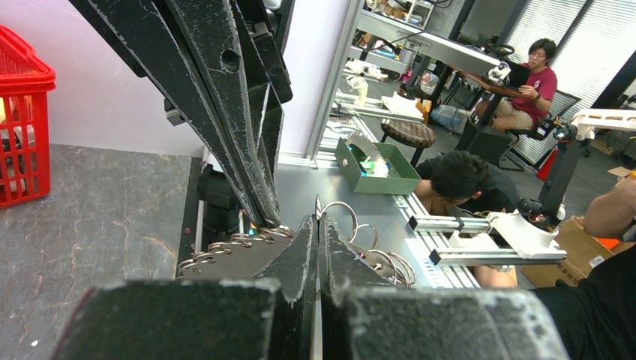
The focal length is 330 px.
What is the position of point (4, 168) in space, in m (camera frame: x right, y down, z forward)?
(-0.499, -0.019, 0.502)

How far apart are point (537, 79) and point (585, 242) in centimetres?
187.2

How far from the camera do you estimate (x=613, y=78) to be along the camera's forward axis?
319.2cm

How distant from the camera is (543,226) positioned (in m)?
0.811

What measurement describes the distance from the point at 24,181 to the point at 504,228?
1.038 m

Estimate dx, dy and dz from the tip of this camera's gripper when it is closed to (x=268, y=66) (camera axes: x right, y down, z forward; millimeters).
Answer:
(-28, -82, 29)

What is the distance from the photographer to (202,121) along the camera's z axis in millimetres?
146

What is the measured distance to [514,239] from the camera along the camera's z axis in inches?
32.16

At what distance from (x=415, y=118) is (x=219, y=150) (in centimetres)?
143.2

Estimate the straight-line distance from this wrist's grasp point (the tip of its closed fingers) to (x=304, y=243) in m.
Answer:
0.044

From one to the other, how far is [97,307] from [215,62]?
0.411 ft

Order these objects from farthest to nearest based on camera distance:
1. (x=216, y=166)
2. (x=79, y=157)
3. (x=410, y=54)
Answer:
(x=410, y=54) > (x=79, y=157) > (x=216, y=166)

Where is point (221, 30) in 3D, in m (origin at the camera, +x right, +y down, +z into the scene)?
(-0.042, -0.062, 0.133)

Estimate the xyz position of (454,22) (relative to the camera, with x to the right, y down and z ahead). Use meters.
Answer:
(1.711, -2.064, 4.178)

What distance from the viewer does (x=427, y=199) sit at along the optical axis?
1.043 m

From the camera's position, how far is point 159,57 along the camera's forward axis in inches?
5.20

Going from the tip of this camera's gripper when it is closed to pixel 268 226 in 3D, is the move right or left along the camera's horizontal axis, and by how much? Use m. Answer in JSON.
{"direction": "left", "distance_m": 0.026}

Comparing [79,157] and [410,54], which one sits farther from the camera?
[410,54]

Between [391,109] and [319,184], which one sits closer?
[319,184]

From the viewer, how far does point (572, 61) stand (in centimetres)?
350.6

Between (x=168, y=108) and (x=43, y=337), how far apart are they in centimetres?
42.2

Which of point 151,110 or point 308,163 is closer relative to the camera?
point 151,110

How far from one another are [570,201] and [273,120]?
3.685 m

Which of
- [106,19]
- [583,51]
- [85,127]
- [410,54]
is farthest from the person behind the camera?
[583,51]

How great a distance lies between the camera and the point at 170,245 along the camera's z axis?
1.899 ft

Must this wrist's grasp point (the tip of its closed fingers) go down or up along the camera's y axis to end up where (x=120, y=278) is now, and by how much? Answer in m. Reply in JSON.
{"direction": "down", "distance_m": 0.134}

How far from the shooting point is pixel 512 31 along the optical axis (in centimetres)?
410.7
